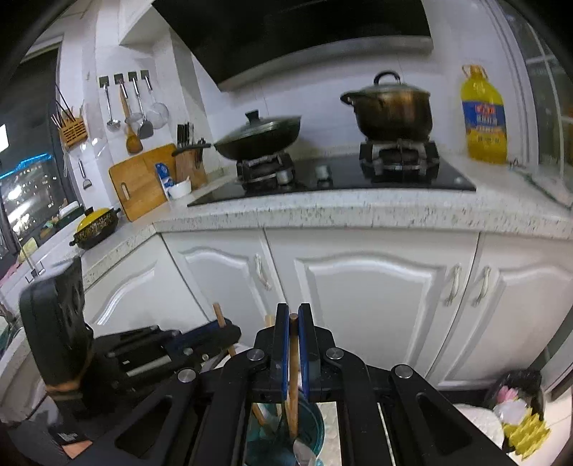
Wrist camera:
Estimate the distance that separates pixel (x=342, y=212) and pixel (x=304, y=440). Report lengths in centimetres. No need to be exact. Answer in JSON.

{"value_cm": 34}

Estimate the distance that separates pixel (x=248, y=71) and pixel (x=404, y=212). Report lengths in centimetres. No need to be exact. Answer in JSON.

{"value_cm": 83}

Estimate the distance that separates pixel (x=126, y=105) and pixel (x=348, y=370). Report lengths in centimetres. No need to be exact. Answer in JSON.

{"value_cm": 123}

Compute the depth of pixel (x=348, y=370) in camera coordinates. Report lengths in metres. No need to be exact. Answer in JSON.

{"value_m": 0.07}

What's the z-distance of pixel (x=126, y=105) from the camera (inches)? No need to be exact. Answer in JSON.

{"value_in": 25}

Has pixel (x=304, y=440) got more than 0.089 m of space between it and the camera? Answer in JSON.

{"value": true}

